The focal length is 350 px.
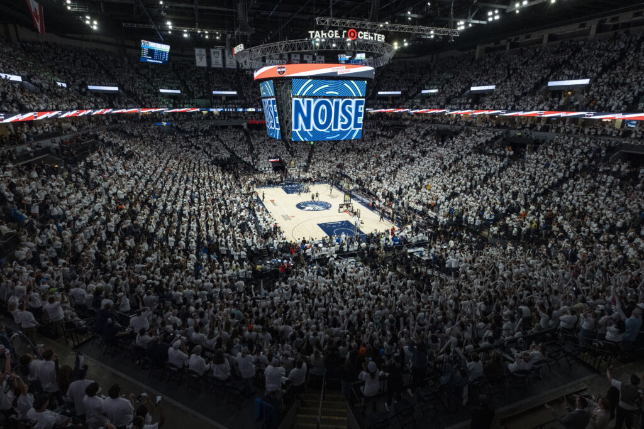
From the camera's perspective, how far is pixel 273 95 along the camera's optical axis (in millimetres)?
25094

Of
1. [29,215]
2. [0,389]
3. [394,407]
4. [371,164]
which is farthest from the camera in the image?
[371,164]

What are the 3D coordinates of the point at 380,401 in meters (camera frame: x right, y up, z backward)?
(1.10, -3.54, -6.63)

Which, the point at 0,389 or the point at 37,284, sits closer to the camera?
the point at 0,389

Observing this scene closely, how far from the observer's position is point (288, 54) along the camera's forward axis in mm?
46688

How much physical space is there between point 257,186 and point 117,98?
63.6 ft

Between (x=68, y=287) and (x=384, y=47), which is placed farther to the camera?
(x=384, y=47)

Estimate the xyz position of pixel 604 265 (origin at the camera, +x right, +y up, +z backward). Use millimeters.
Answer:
(10228, -1843, -12688)

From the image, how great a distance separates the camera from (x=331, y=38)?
1789cm

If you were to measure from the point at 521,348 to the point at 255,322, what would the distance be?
6054mm

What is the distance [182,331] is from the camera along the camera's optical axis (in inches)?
299

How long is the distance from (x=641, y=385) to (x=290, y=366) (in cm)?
648

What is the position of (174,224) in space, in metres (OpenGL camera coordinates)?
(-7.31, -0.50, -17.39)

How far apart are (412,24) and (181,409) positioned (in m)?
36.0

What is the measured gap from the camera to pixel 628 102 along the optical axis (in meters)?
24.5

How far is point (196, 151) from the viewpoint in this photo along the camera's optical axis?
129 ft

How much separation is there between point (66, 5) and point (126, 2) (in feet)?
13.2

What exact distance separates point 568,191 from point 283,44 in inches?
754

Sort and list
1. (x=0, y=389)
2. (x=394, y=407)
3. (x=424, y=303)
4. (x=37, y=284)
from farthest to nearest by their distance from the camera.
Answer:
(x=424, y=303) → (x=37, y=284) → (x=394, y=407) → (x=0, y=389)

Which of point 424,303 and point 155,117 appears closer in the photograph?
point 424,303

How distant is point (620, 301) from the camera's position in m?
8.27

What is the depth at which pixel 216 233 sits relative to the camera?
19344 millimetres

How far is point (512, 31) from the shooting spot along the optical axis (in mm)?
38406
